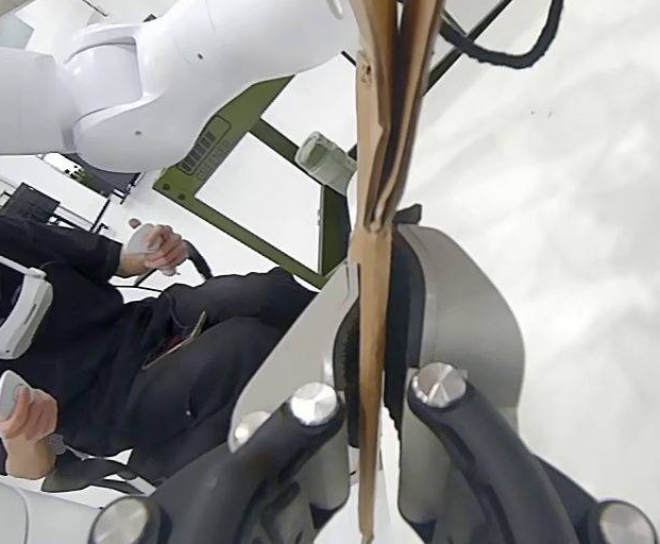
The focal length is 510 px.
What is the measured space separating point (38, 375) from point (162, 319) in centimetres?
22.3

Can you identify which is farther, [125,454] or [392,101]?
[125,454]

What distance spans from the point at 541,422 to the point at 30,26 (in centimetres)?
674.8

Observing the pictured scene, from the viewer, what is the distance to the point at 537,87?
1.515 ft

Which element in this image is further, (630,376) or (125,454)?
(125,454)

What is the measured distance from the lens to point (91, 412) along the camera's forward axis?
3.348ft

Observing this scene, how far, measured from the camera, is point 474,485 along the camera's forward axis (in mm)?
72

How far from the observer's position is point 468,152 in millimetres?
507

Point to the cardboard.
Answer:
[370,167]

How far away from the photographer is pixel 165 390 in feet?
3.11

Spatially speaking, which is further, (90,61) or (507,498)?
(90,61)

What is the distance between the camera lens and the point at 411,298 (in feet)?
0.34

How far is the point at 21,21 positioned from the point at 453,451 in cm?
685.9

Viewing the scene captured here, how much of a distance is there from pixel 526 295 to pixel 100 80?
369mm

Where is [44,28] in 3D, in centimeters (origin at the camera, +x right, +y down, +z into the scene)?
(-302.5, -253.9, 562.6)

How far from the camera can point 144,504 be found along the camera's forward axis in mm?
75

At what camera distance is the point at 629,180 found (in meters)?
0.33

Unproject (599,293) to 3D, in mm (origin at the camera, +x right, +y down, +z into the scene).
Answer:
(166, 15, 307)
